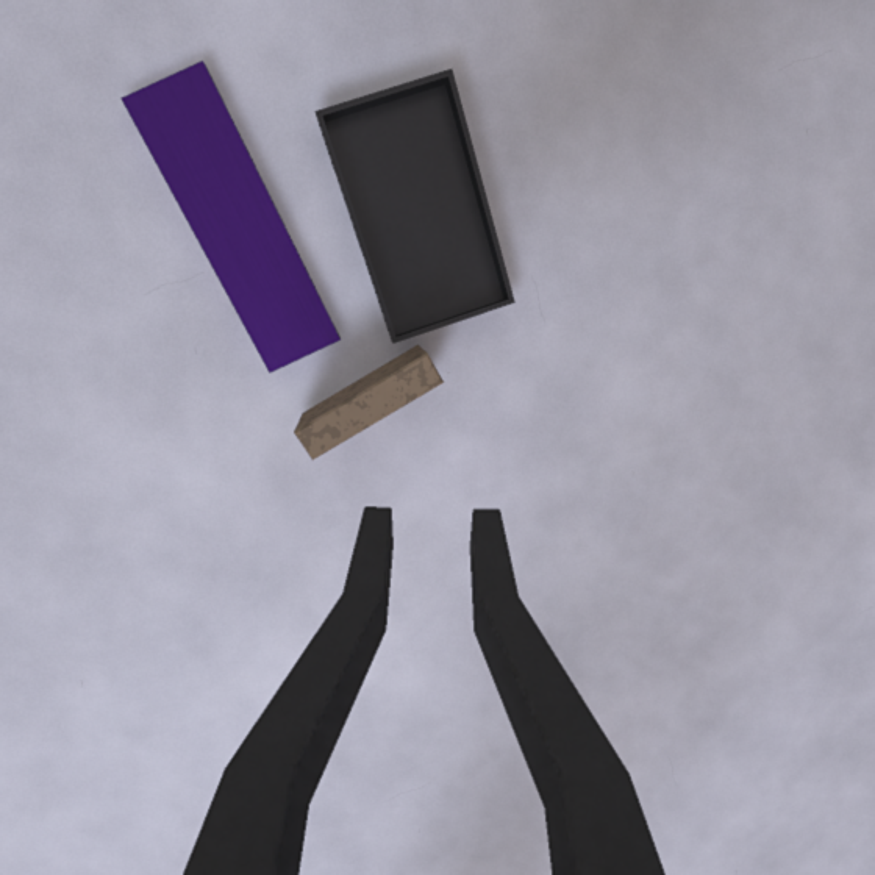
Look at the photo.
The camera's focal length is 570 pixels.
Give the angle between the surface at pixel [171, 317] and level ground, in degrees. About 0 degrees.
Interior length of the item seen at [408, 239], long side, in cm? About 8.2 cm.
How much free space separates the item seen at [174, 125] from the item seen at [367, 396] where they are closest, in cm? About 1.8 cm.
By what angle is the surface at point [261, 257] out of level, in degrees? About 0 degrees.
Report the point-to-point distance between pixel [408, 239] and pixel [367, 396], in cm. About 6.8 cm.
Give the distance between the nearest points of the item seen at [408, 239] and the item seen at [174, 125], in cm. About 1.9 cm.
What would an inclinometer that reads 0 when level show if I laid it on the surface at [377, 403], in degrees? About 0 degrees.
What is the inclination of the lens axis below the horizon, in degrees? About 74 degrees.
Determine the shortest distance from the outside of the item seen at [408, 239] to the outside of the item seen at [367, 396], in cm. About 0.4 cm.
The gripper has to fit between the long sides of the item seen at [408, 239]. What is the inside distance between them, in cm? About 4.7 cm.
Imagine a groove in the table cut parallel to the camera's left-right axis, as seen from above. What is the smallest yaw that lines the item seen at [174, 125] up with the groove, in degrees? About 66 degrees.
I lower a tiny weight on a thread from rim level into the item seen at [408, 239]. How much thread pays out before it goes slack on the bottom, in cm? About 0.9 cm.
